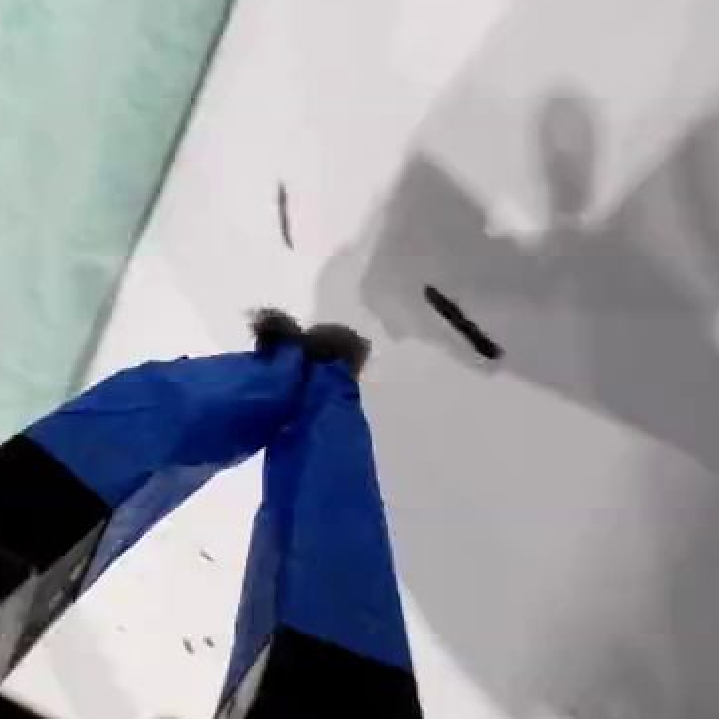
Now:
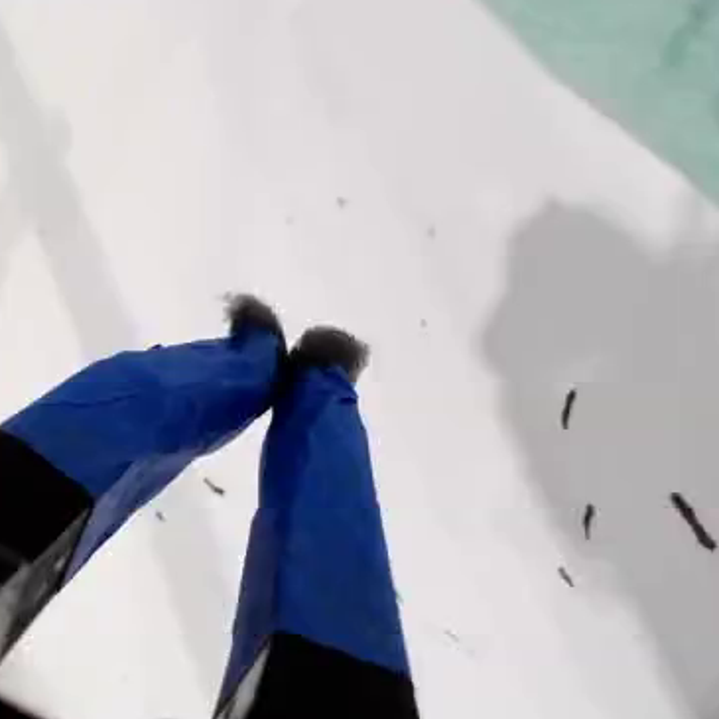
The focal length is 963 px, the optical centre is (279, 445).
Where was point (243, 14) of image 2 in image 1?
out of view
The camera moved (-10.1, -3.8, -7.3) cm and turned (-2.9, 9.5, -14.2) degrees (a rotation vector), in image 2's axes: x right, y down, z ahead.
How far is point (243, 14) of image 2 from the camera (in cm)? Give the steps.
Same point in image 1: out of view, so can't triangulate
Depth by eye ≈ 33.7 cm
